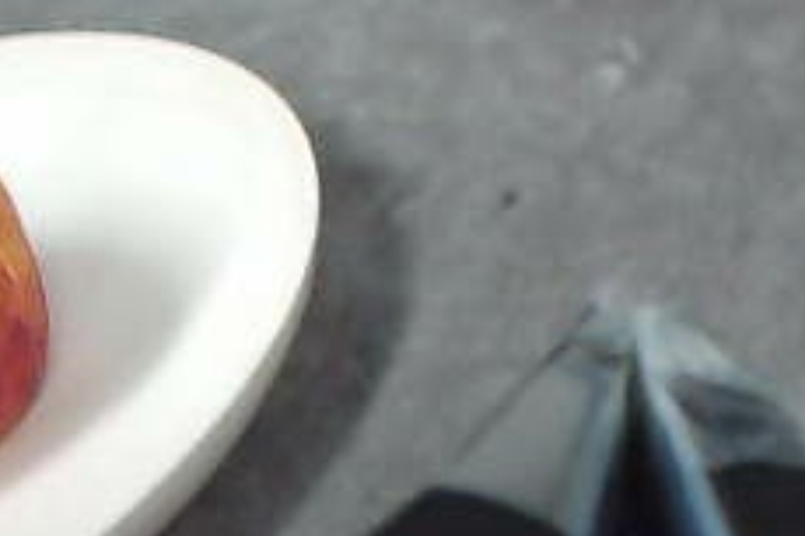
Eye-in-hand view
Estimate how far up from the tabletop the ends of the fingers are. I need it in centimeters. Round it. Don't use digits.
Thirteen centimetres.
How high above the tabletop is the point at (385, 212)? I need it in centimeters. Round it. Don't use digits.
Zero centimetres.
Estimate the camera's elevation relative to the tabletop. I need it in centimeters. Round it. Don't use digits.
Twenty-two centimetres.
